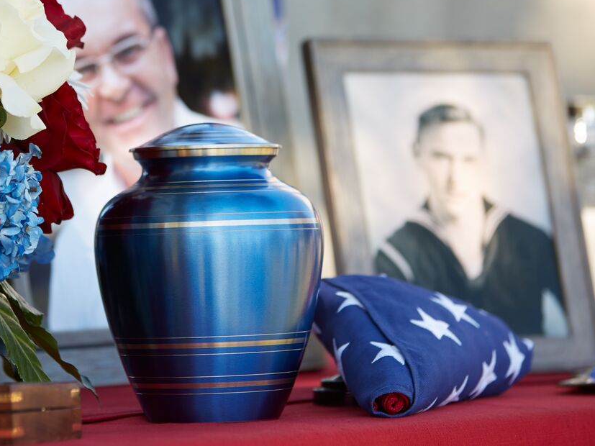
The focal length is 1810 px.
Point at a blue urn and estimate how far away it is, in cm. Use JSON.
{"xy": [210, 277], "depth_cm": 146.8}
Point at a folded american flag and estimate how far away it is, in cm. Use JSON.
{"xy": [415, 344], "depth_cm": 161.9}
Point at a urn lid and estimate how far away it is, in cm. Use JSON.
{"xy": [206, 143], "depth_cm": 151.5}
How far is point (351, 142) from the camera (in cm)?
216.1
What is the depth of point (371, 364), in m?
1.59
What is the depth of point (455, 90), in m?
2.24
